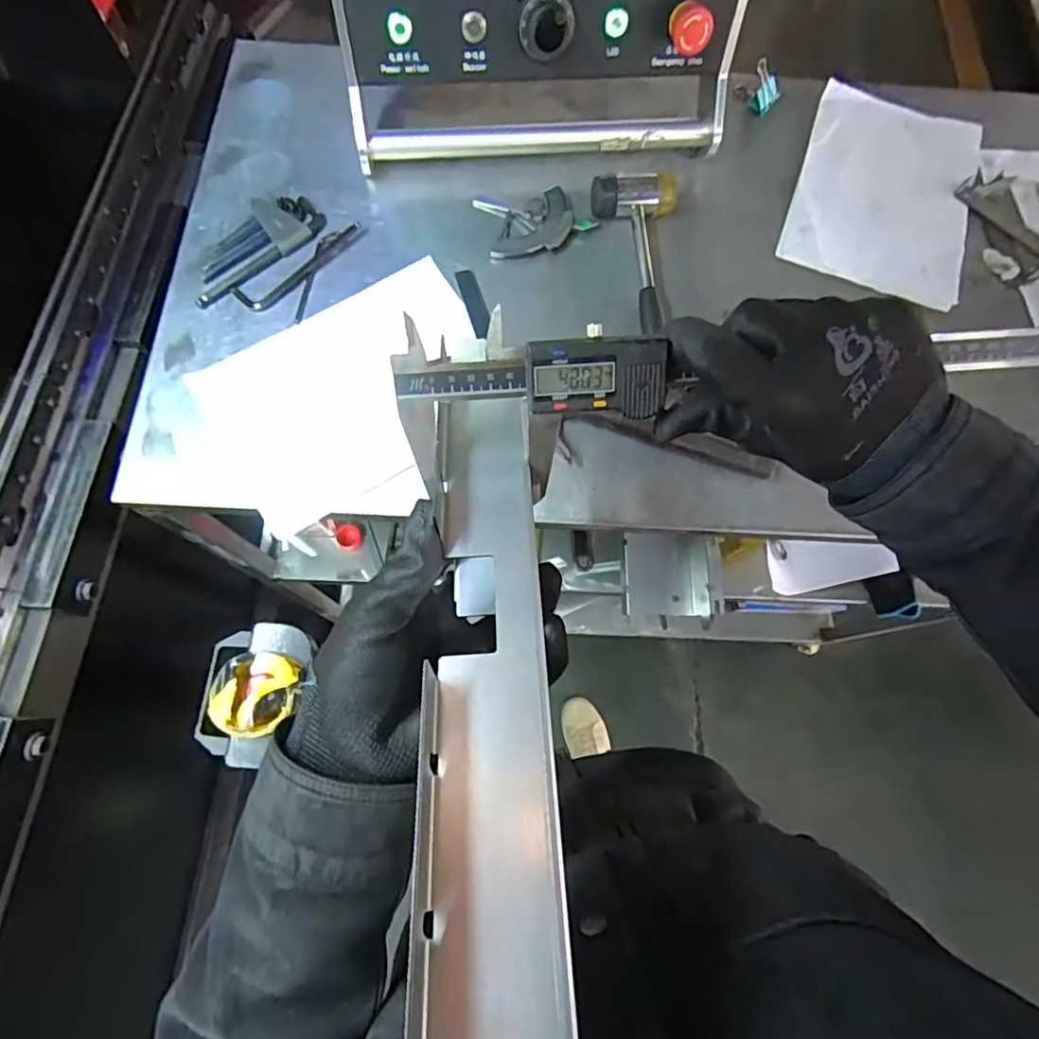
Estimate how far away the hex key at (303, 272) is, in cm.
66.0
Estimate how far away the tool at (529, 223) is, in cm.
68.1
